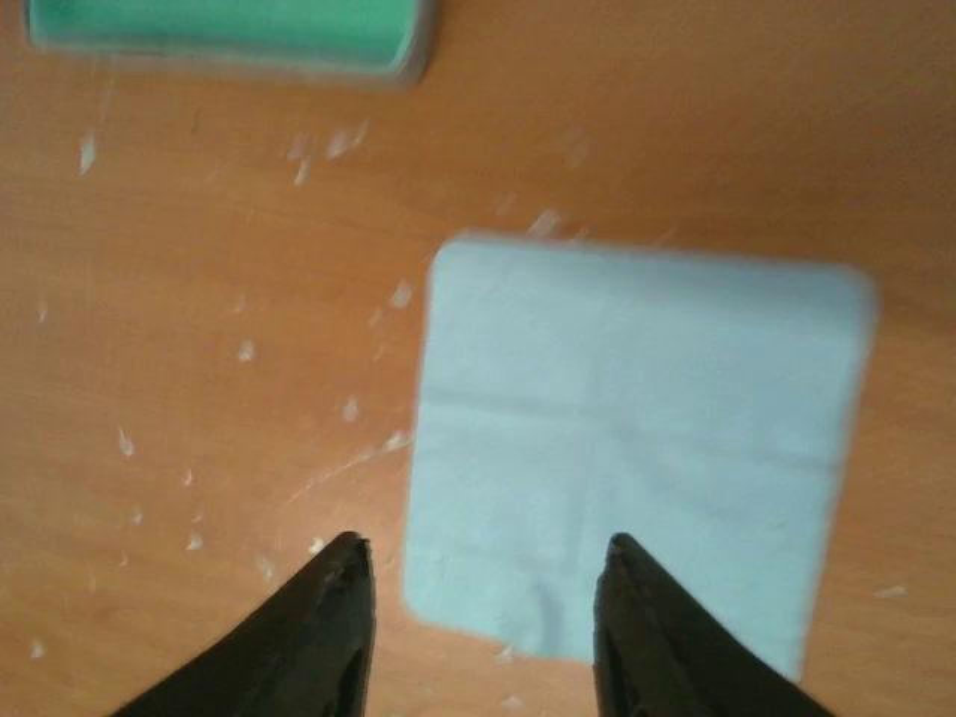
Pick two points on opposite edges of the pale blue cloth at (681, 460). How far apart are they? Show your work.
True size ≈ 13.6 cm
Endpoints: (416, 436), (840, 475)
Size in the image = √((840 - 416)² + (475 - 436)²) = 426 px
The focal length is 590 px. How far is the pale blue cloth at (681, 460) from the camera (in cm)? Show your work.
Depth = focal length · true size / size in the image = 590 · 13.6 / 426 = 18.8 cm
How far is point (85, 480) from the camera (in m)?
0.25
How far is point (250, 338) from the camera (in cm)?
22.3
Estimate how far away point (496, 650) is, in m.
0.21
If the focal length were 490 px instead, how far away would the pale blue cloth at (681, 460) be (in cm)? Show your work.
Depth = focal length · true size / size in the image = 490 · 13.6 / 426 = 15.6 cm
